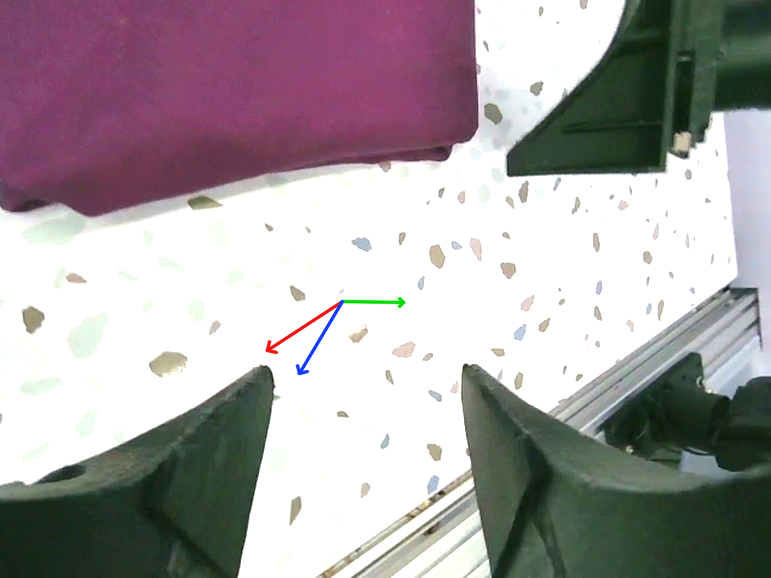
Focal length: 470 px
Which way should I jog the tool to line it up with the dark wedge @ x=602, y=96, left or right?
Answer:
The answer is right.
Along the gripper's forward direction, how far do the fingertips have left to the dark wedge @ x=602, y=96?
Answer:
Around 14.9 centimeters to go.
